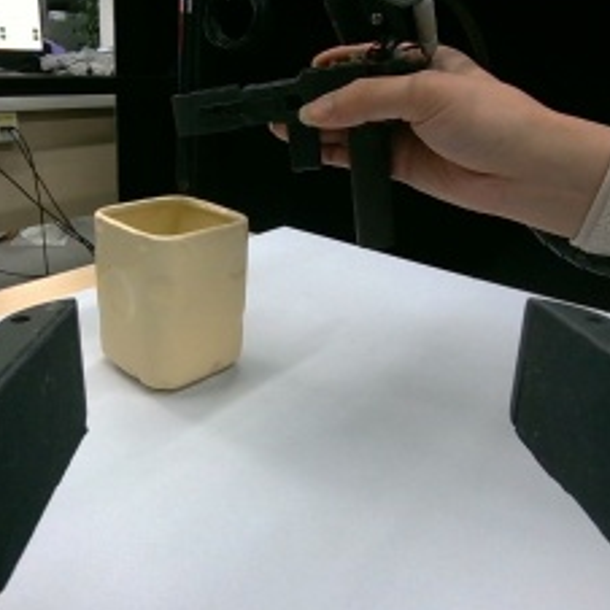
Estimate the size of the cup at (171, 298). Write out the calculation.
True size ≈ 13.9 cm
Opposite edges: (171, 195), (171, 390)
Size in the image = 390 - 195 = 195 px
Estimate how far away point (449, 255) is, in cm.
112.4
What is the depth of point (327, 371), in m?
0.425
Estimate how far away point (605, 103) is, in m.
0.923
